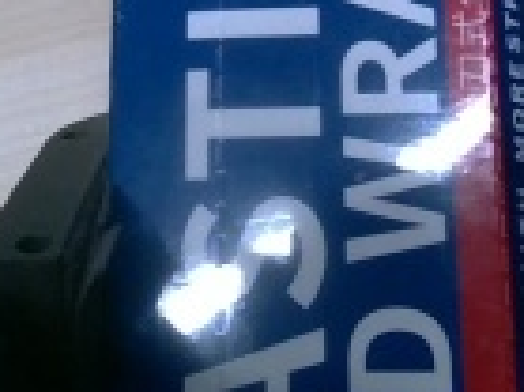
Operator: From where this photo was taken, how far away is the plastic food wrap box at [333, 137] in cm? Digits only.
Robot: 8.5
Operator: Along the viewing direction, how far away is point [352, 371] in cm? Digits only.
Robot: 8.2
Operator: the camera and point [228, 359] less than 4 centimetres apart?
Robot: no
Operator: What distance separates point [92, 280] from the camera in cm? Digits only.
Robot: 7.9
